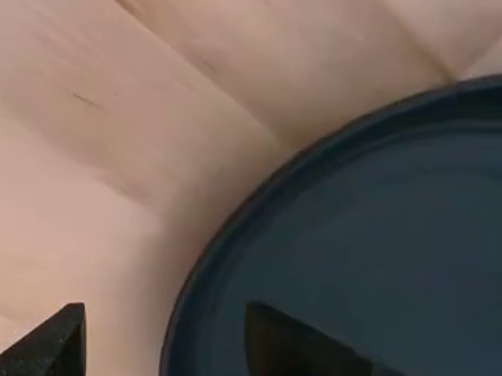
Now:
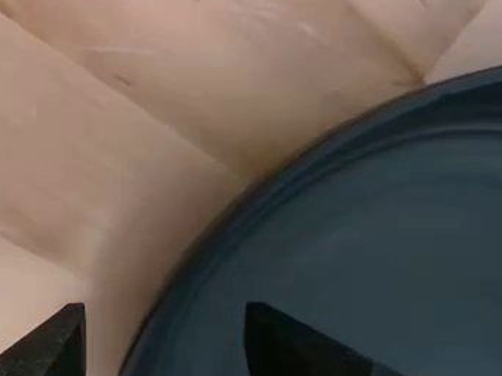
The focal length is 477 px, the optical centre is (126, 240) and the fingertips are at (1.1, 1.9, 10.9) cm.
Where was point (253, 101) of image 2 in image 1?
[309, 90]
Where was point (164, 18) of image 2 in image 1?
[247, 23]
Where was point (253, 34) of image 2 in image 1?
[314, 38]
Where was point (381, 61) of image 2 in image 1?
[416, 64]
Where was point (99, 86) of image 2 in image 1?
[192, 71]
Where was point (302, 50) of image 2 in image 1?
[352, 52]
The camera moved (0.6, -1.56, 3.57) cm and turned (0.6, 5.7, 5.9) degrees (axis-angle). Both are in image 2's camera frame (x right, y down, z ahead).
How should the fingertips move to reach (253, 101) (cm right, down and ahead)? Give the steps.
Same point in image 1: (309, 90)
Lens distortion: small
Without the rotation = (309, 90) rotated by (-0.6, -5.7, -5.9) degrees = (241, 85)
Disparity in y = 85 - 101 = -16 px
Pixels from centre = 85 - 240 = -155 px
Depth = (focal length * move down - pixels from centre * move ahead) / disparity = (477 * (-1.56) - (-155) * 3.57) / (-16) = (-744.12 - (-553.35)) / (-16) = -190.77 / (-16) = 11.9 cm
Right of the camera = (x - centre x) * depth / focal length = (253 - 126) * 11.9 / 477 = 3.2 cm
Down from the camera = (y - centre y) * depth / focal length = (101 - 240) * 11.9 / 477 = -3.5 cm
From the fingertips = (right, down, depth) - fingertips = (3.2, -3.5, 11.9) - (1.1, 1.9, 10.9) = (2.1, -5.4, 1.0) cm
Between the fingers? no
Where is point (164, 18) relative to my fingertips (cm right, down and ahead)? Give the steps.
Same point in image 1: (247, 23)
Lens distortion: small, but the parallax is too slight for a reliable depth
Estimated depth ~ 10.2 cm
Right of the camera = (x - centre x) * depth / focal length = (164 - 126) * 10.2 / 477 = 0.8 cm
Down from the camera = (y - centre y) * depth / focal length = (18 - 240) * 10.2 / 477 = -4.7 cm
From the fingertips = (right, down, depth) - fingertips = (0.8, -4.7, 10.2) - (1.1, 1.9, 10.9) = (-0.3, -6.6, -0.7) cm
Between the fingers? no
